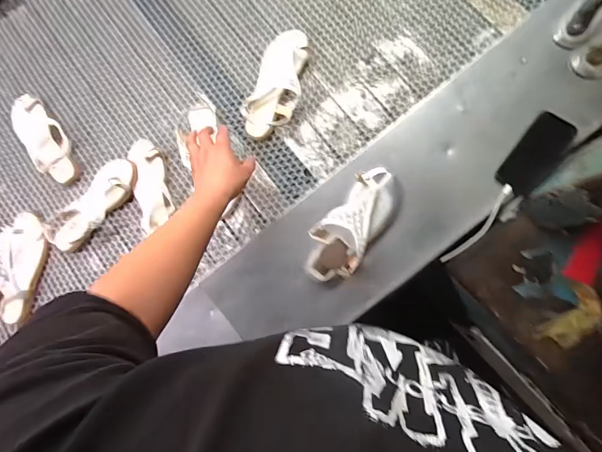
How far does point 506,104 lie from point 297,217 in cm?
44.4

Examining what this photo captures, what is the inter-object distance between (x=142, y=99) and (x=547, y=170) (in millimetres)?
835

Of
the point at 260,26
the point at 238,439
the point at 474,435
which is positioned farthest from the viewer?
the point at 260,26

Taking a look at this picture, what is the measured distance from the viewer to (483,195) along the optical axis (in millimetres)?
643

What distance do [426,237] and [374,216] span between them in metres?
0.111

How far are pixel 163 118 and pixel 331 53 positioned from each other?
38.6 cm

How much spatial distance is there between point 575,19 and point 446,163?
340 millimetres

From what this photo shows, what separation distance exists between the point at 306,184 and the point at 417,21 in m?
0.403

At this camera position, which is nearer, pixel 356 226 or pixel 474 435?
pixel 474 435

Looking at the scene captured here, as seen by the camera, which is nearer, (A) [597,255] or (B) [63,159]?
(A) [597,255]

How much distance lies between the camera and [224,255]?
0.721m

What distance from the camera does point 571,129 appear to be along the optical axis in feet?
2.011

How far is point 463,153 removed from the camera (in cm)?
65.3

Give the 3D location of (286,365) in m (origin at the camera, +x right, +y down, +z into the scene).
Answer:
(-0.009, 0.089, 0.224)

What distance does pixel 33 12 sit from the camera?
835 mm

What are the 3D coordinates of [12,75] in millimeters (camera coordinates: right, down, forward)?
(-680, -353, 830)

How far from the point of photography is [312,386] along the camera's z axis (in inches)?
8.21

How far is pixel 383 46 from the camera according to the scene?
0.723 metres

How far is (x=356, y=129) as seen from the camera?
0.709 m

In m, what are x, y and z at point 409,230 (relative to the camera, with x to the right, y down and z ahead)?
(0.204, 0.008, 0.660)

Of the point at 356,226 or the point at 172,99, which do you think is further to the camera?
the point at 172,99

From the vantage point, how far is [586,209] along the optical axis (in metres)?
0.512

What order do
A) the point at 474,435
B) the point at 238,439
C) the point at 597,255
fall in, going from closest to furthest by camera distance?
the point at 238,439, the point at 474,435, the point at 597,255
